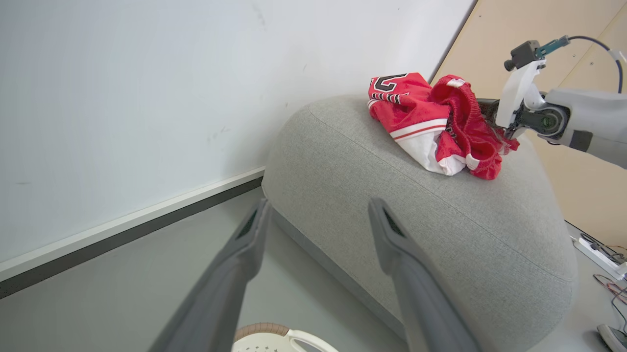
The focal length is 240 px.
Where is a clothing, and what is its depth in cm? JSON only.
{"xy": [429, 116], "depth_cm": 35.6}
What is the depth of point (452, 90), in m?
0.371
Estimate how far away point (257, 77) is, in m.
0.480
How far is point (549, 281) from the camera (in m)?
0.299
